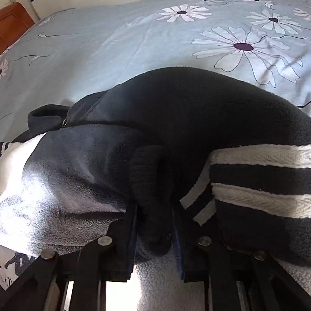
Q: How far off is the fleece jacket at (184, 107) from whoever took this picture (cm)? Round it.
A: I'd say 11 centimeters.
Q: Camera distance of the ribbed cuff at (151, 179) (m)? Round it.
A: Approximately 0.11 meters.
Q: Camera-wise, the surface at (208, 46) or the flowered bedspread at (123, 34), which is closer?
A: It looks like the surface at (208, 46) is nearer.
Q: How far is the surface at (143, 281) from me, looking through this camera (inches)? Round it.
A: It's roughly 4 inches from the lens.
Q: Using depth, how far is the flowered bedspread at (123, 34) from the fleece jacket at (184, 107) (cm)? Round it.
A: Close to 54 centimeters.
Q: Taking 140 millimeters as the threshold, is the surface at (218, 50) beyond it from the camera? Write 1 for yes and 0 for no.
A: 1
